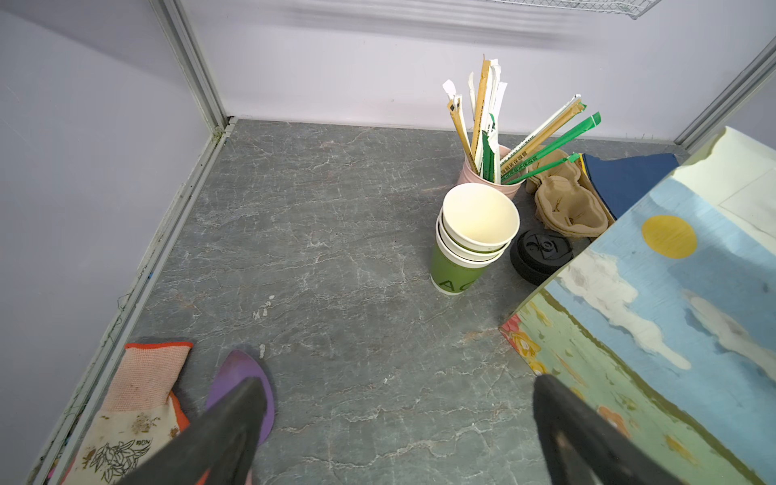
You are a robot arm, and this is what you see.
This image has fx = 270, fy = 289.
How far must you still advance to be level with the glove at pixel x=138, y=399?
Roughly 5.3 inches.
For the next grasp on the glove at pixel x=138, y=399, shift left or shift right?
Easy: left.
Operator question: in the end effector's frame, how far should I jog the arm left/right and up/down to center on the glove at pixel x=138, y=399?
It's 10.8 inches left and 7.5 inches down.
